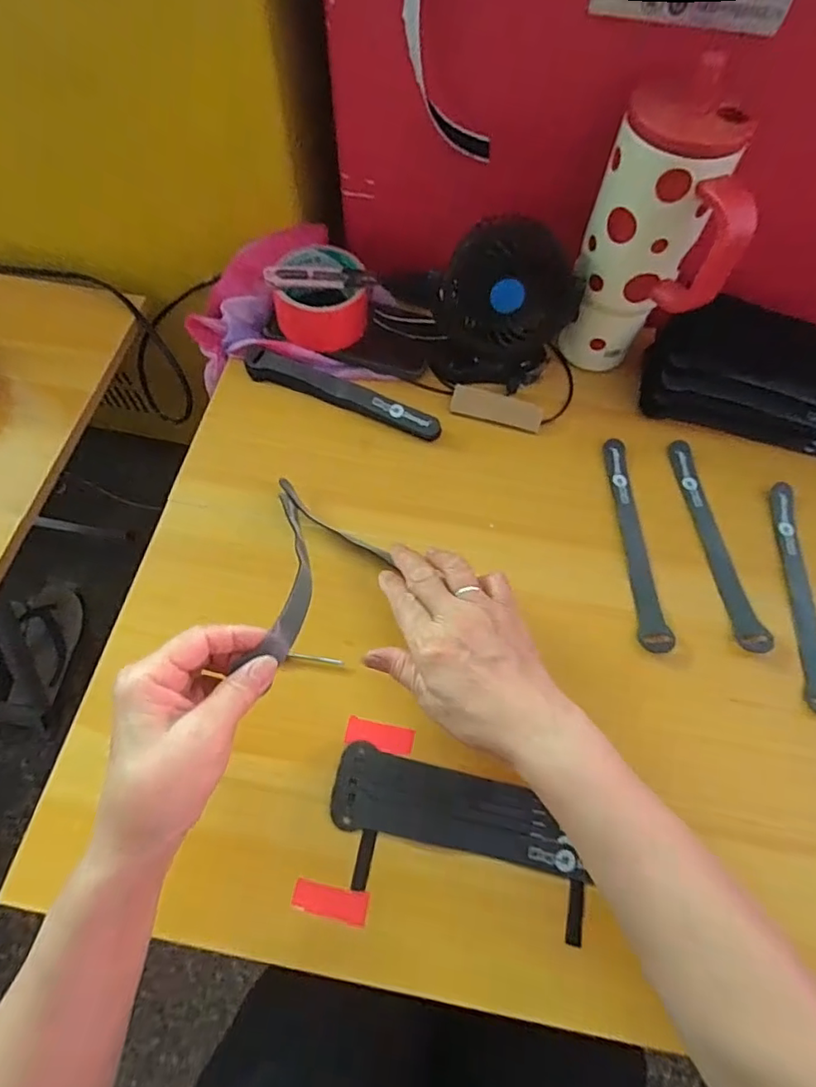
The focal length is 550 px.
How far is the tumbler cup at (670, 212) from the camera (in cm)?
45.3
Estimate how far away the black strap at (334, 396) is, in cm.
51.2
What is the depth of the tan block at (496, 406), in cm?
51.6
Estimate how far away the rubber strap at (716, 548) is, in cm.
46.6
